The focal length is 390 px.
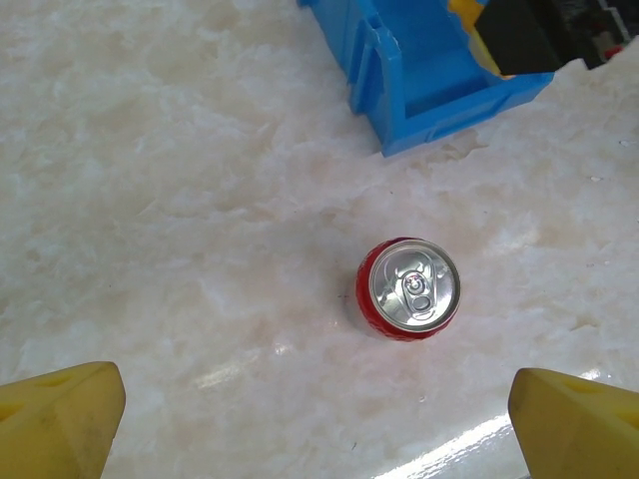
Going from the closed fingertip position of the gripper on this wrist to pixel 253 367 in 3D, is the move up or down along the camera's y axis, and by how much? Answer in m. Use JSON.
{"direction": "down", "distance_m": 0.070}

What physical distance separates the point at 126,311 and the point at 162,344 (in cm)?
4.3

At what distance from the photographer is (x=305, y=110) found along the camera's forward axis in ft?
1.251

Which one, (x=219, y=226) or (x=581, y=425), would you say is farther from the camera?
(x=219, y=226)

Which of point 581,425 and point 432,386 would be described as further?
point 432,386

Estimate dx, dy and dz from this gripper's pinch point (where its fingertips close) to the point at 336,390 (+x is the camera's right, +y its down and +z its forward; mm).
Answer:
(19, 88, 231)

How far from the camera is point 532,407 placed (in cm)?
8.6

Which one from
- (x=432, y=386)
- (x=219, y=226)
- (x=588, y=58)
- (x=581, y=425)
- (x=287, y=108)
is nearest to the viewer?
(x=581, y=425)

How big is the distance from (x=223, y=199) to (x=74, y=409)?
295mm

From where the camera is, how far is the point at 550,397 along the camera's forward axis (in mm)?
80

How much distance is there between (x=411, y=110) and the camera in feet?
1.250

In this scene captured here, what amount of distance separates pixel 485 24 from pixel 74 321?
37.8cm

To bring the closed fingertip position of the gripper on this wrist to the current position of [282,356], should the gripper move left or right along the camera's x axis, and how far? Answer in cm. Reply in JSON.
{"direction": "left", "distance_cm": 2.7}

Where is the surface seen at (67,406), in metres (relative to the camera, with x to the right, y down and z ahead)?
(-0.047, 0.031, 0.074)

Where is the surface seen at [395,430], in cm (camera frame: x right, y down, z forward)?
(6.8, 15.3, 31.8)

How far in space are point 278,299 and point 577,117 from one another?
34.3cm

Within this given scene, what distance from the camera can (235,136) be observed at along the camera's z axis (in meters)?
0.374

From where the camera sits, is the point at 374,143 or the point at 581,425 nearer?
the point at 581,425

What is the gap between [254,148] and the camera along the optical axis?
0.372 meters

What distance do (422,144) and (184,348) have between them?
10.76 inches

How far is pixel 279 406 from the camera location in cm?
32.1

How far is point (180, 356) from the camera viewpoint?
32.8 cm

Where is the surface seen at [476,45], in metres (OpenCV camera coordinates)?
(0.102, -0.123, 0.243)

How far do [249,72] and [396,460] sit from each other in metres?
0.377

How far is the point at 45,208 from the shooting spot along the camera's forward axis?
1.168 feet

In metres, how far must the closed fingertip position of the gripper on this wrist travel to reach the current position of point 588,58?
0.214

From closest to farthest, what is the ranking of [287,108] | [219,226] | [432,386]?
[432,386]
[219,226]
[287,108]
